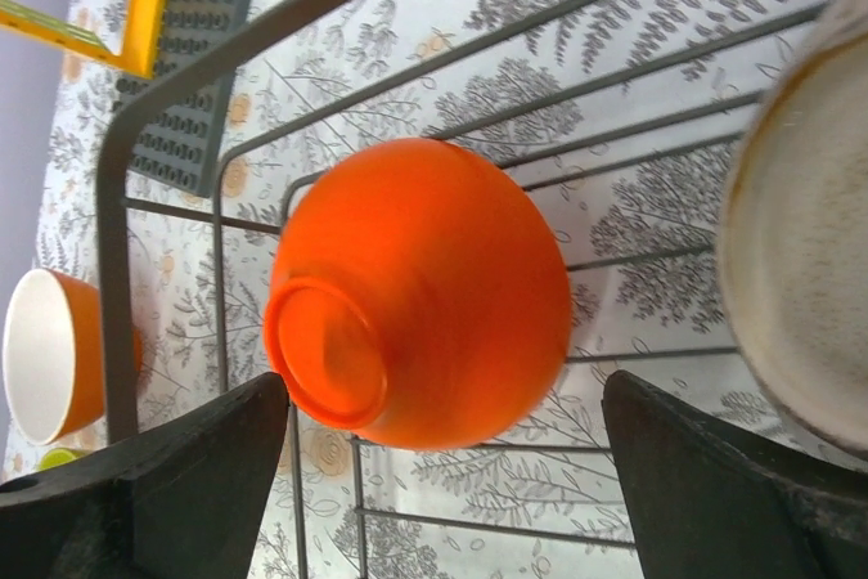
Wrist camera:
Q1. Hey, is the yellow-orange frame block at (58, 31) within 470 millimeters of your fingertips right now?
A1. yes

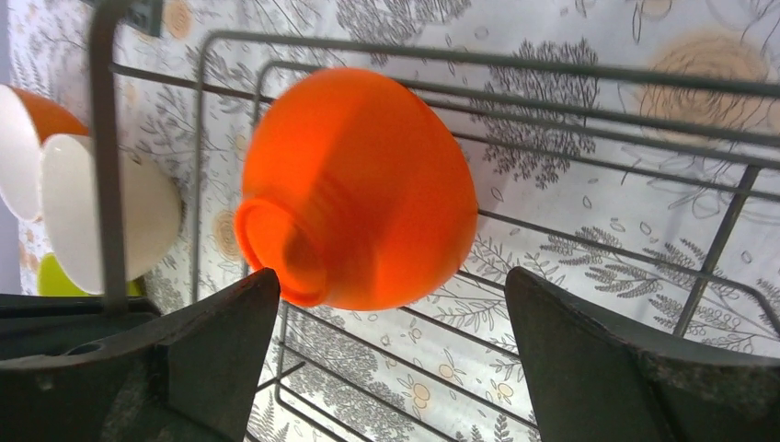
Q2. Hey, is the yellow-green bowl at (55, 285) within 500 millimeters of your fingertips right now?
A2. yes

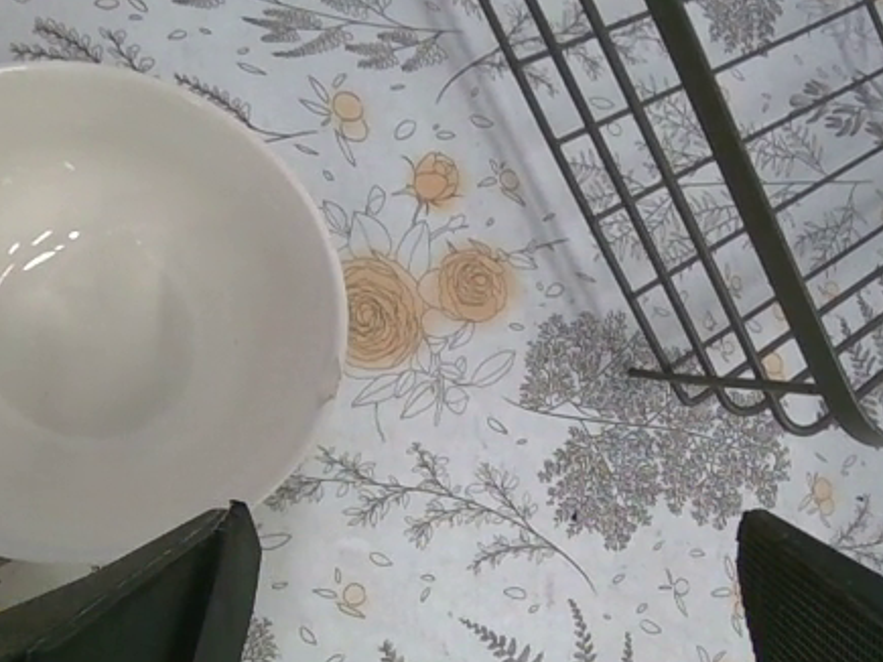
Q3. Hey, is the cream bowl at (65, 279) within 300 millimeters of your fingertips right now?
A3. yes

